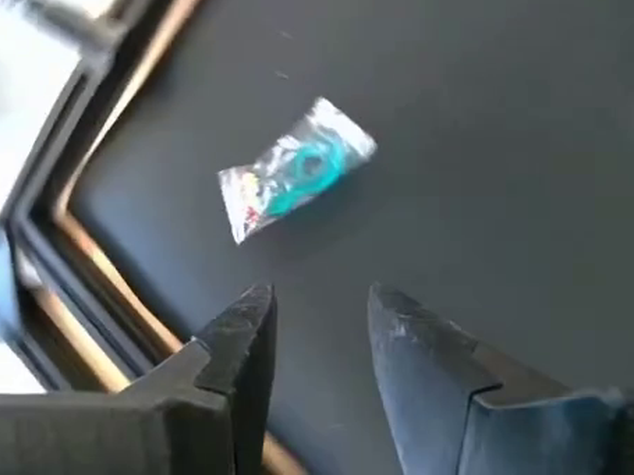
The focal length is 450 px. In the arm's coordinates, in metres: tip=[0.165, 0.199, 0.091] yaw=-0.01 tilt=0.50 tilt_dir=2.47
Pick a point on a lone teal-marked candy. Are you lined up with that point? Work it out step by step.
Lone teal-marked candy: pixel (297, 183)
Spot straight below the gripper: (399, 260)
Error right in the image ≈ -0.043 m
Error up in the image ≈ 0.036 m
Image right, in the arm's axes = (cos(yaw), sin(yaw)) = (cos(-0.01), sin(-0.01)) = (1.000, -0.010)
Image up, in the arm's axes = (-sin(yaw), cos(yaw)) = (0.010, 1.000)
Move = error right × image right + error up × image up = -0.043 × (1.000, -0.010) + 0.036 × (0.010, 1.000) = (-0.043, 0.036) m
Goal = tip + move = (0.165, 0.199) + (-0.043, 0.036) = (0.122, 0.235) m
Length of the move = √((-0.043)² + 0.036²) = 0.056 m
Lined up (within 0.02 m)? 0.056 ≥ 0.02, so no
